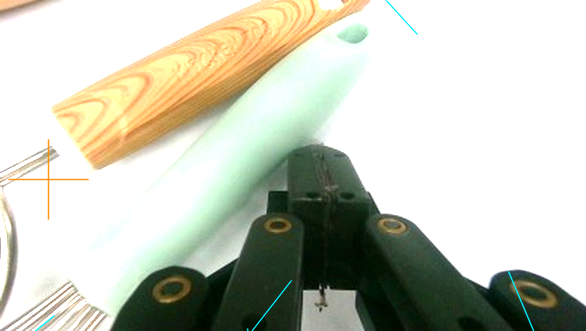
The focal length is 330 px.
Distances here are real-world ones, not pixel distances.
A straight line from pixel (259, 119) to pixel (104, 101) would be 1.7 inches long.
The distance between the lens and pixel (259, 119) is 4.0 inches.
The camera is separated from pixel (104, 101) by 3.5 inches.
